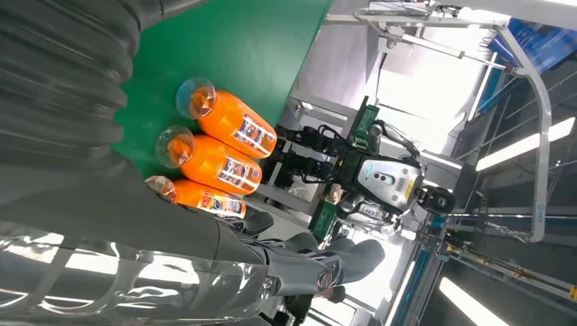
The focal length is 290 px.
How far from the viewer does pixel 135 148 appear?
0.34 m

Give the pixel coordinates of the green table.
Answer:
(252, 47)

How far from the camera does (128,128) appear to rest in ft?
1.05

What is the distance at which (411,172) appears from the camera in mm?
1454
